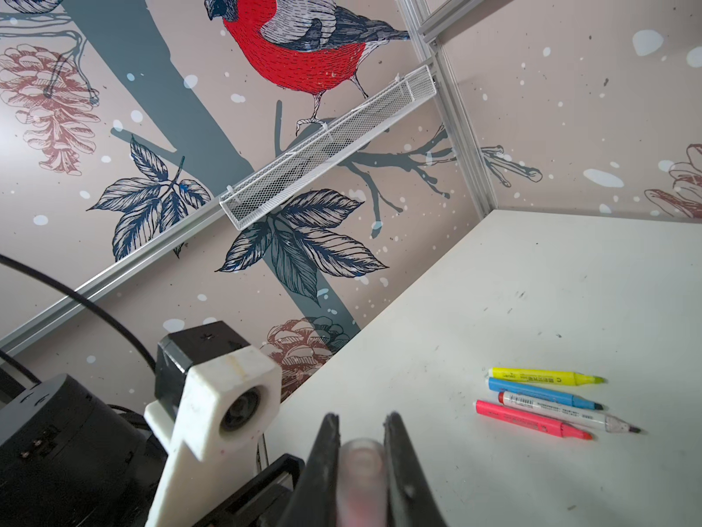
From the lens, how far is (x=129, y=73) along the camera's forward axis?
487 mm

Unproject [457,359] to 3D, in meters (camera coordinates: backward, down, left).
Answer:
(-0.461, 0.141, -0.169)

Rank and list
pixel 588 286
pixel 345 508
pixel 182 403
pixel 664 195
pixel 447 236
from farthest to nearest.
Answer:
1. pixel 447 236
2. pixel 664 195
3. pixel 588 286
4. pixel 182 403
5. pixel 345 508

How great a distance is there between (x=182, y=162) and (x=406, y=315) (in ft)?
1.640

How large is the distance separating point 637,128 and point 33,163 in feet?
3.058

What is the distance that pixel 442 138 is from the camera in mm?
718

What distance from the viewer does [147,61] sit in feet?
1.612

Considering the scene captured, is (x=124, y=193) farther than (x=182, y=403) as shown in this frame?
Yes

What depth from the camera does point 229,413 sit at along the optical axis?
0.390ft

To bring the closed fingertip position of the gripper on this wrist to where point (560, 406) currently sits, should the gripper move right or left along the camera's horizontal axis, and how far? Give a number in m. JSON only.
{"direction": "right", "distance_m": 0.230}

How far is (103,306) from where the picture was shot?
530 millimetres

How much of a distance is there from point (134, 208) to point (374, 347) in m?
0.490

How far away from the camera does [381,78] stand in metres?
0.637

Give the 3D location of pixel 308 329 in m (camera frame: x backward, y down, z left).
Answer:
(-0.683, 0.139, 0.095)

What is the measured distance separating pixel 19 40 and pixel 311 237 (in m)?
0.505

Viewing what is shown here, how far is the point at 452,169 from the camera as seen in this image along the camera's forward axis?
745 millimetres

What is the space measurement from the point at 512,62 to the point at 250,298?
2.186 feet

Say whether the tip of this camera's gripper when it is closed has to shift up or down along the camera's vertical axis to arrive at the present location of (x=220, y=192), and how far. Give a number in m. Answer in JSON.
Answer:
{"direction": "up", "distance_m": 0.176}

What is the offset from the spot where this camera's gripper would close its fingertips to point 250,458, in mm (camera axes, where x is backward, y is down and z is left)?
(-52, 39, 51)

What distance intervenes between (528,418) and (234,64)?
68.0cm

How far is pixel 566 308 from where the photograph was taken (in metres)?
0.422

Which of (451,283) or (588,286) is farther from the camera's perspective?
(451,283)

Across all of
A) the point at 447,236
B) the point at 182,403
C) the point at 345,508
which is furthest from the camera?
the point at 447,236

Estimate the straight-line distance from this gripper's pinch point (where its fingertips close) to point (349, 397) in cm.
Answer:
46.4

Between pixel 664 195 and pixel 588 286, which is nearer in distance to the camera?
pixel 588 286

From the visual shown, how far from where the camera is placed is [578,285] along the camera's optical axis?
440 mm

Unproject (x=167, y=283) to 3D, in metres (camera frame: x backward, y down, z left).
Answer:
(-0.560, 0.033, 0.337)
